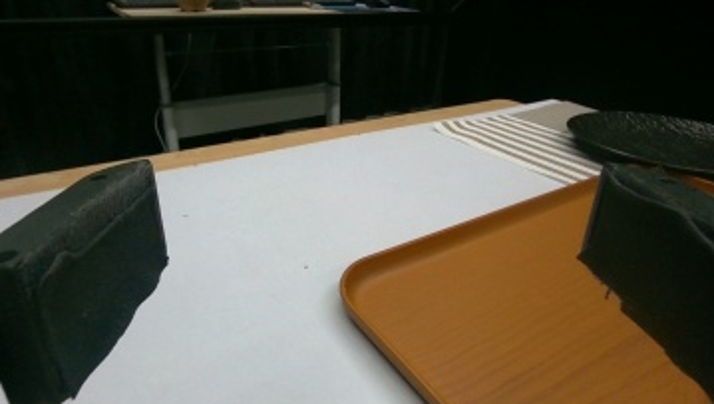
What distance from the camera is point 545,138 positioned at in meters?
0.554

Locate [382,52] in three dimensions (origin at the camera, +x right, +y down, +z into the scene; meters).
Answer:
(0.132, -0.768, 2.213)

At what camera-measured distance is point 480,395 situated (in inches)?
8.05

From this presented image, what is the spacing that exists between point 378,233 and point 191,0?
1.189 meters

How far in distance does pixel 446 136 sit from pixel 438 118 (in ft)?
0.369

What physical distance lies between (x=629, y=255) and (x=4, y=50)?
6.467ft

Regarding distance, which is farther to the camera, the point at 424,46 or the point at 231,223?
the point at 424,46

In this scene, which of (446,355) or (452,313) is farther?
(452,313)

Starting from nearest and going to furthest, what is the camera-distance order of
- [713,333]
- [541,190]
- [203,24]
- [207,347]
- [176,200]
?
[713,333] < [207,347] < [176,200] < [541,190] < [203,24]

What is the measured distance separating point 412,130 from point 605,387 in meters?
0.403

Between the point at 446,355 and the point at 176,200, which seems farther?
the point at 176,200

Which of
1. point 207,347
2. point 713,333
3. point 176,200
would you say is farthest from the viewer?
point 176,200

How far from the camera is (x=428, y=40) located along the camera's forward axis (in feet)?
7.624

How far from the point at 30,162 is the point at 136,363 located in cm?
184.5

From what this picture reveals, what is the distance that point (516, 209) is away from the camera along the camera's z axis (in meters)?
0.355

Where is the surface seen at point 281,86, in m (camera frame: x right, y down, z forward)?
(-0.364, -0.554, 2.053)

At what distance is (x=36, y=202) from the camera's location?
1.172 ft

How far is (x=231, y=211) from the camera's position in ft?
1.151

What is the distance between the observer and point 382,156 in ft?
1.574

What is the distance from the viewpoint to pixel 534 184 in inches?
16.99

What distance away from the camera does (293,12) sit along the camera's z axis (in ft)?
4.300

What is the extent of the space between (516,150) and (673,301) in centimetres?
46.1

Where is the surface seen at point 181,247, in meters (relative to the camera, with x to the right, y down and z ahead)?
(-0.124, 0.032, 0.303)
